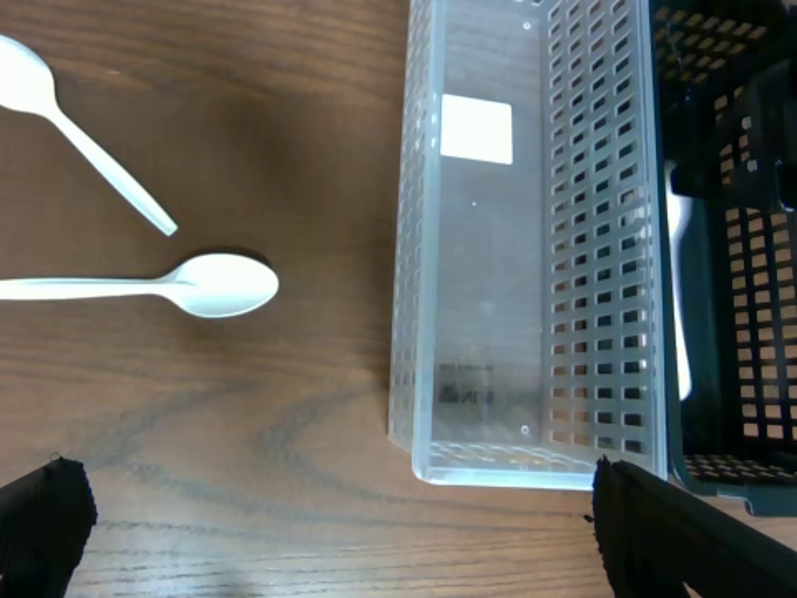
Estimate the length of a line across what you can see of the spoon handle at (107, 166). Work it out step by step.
Actual span ≈ 9.9 cm
Endpoints: (55, 114), (173, 232)
Span in the image = √((173 - 55)² + (232 - 114)²) = 167 px
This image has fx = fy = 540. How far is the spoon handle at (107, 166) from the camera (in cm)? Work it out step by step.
Distance from the camera = focal length · actual span / span in the image = 540 · 9.9 / 167 = 32.0 cm
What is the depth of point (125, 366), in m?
0.30
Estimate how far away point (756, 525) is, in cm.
36.4
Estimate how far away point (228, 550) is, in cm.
29.8
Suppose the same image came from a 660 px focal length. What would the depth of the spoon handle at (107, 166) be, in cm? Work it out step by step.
Distance from the camera = focal length · actual span / span in the image = 660 · 9.9 / 167 = 39.1 cm
